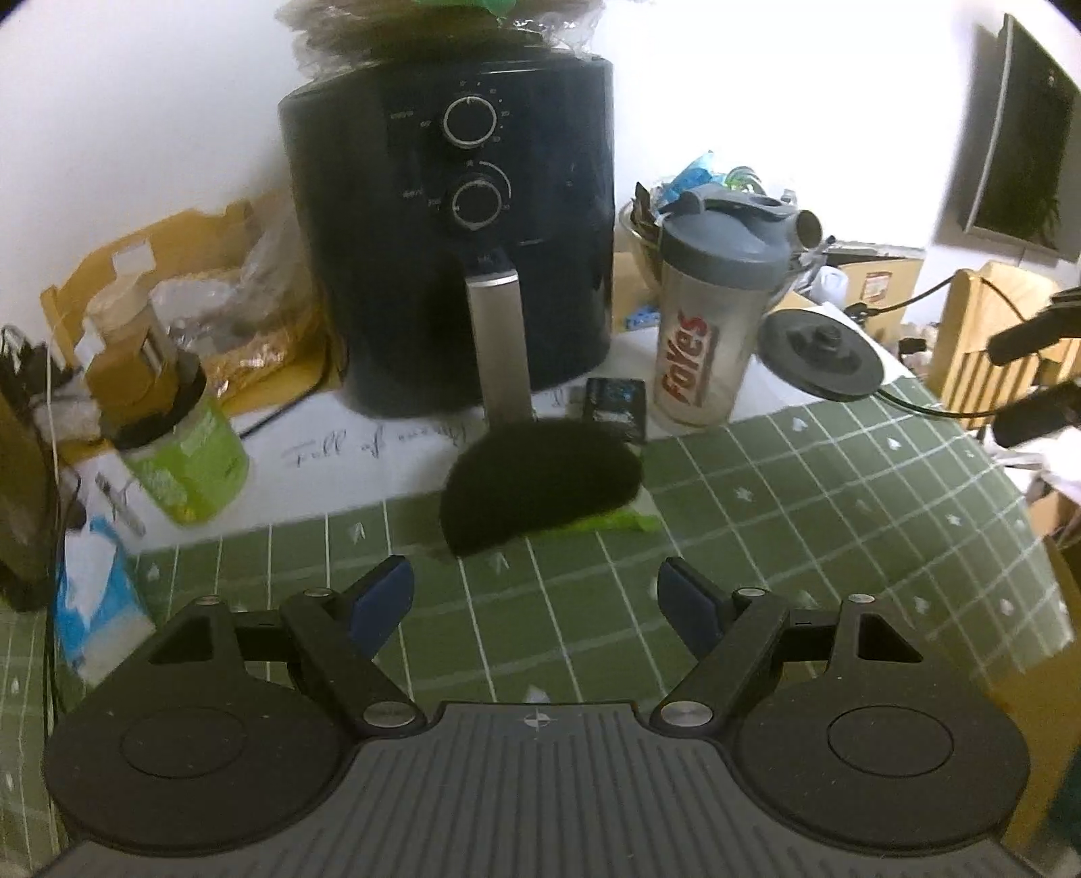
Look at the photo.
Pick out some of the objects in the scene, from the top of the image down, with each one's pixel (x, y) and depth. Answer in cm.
blue white plastic packet: [704, 169]; 37.0 cm
black air fryer: [425, 184]; 26.2 cm
metal bowl: [645, 252]; 44.8 cm
clear shaker bottle: [727, 256]; 26.6 cm
clear plastic bag: [247, 321]; 46.3 cm
black round lid: [816, 354]; 44.4 cm
small black box: [618, 404]; 38.1 cm
green labeled jar: [190, 459]; 29.5 cm
dark brown oval object: [523, 478]; 29.4 cm
green packet: [642, 514]; 33.0 cm

